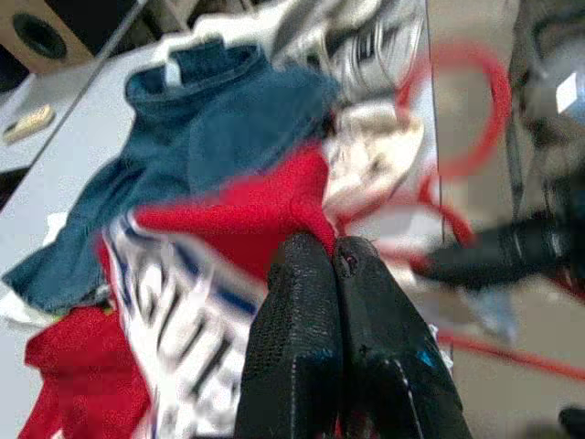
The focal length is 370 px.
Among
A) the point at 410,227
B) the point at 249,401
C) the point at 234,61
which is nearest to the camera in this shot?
the point at 249,401

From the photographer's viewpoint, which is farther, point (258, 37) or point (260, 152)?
point (258, 37)

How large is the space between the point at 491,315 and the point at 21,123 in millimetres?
909

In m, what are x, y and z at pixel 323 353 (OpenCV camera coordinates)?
(0.004, 0.020, 0.056)

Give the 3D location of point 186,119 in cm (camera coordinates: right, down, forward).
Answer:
(-11.5, -10.8, 39.3)

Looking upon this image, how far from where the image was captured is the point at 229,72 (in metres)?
0.39

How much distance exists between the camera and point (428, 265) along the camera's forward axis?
0.21 meters

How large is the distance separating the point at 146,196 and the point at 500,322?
0.33 meters

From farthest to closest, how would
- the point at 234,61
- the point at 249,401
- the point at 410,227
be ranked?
the point at 234,61 > the point at 410,227 > the point at 249,401

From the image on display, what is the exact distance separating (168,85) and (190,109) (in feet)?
0.16

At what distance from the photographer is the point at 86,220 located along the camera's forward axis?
42.9 cm

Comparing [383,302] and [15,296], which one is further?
[15,296]

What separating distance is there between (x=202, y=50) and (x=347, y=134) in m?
0.18

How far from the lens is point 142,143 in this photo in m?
0.45

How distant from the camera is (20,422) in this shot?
1.208 ft

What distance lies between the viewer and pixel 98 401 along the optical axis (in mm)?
315

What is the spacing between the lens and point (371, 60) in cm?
39.3

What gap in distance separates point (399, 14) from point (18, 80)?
979 mm

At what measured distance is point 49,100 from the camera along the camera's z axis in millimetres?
815

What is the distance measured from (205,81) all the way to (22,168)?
1.693 feet

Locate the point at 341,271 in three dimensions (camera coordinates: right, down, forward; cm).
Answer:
(0.9, 1.0, 7.4)

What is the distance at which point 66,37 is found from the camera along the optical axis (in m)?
0.82

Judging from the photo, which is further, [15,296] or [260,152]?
[15,296]
